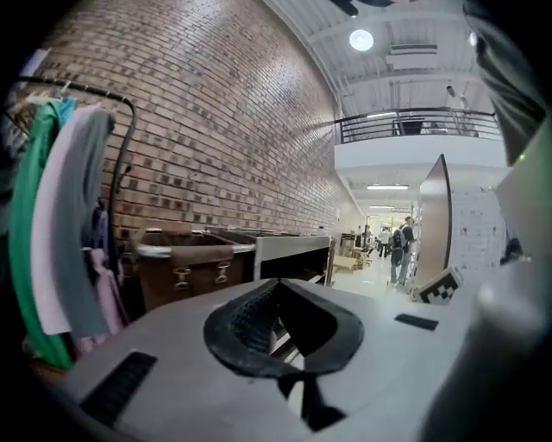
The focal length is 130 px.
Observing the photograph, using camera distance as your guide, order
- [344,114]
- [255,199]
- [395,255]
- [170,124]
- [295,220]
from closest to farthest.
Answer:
[170,124] → [255,199] → [295,220] → [395,255] → [344,114]

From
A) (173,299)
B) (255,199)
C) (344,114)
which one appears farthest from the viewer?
(344,114)

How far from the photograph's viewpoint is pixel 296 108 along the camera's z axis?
4.667 feet

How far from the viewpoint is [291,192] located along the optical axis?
1.46 meters

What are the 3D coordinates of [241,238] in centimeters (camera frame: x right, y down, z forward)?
(-12.6, 6.6, 44.3)

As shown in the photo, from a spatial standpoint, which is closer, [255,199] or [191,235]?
[191,235]

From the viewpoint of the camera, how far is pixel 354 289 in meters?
2.15

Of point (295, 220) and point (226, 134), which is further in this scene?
point (295, 220)

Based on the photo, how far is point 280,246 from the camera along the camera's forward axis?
1.610 feet

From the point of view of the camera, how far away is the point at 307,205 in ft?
5.81

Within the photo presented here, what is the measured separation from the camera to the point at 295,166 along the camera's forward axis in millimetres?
1480

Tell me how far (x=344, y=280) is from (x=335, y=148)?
310.4 cm

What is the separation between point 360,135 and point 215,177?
3662mm

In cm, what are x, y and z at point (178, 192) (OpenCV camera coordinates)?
(-55.2, -15.6, 61.5)

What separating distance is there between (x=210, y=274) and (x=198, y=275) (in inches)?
1.19

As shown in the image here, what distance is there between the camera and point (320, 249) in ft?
3.41

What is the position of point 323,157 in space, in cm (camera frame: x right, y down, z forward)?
(86.1, -115.5, 219.1)

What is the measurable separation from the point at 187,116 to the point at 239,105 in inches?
17.86

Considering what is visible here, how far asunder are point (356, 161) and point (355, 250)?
2.52 meters

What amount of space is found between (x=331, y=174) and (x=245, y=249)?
2.72 m

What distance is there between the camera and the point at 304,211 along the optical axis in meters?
1.72

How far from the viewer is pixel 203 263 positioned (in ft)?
0.91

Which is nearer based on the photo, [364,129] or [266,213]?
[266,213]
